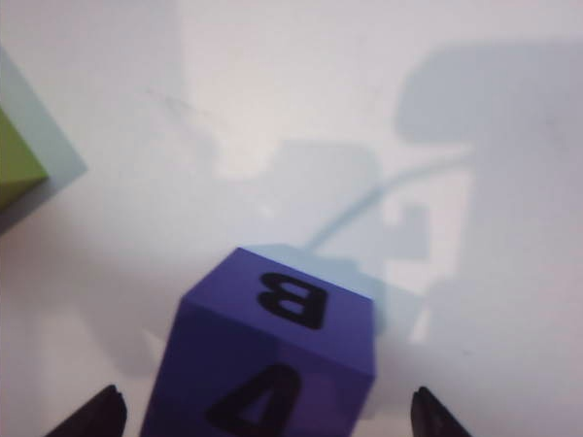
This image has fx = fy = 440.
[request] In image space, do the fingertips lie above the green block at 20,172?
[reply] no
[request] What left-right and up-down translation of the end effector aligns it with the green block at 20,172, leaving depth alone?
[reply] 88 millimeters to the left, then 22 millimeters up
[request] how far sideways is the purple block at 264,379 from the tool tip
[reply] 2 millimeters to the left
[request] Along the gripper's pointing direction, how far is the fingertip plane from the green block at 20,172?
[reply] approx. 71 millimeters
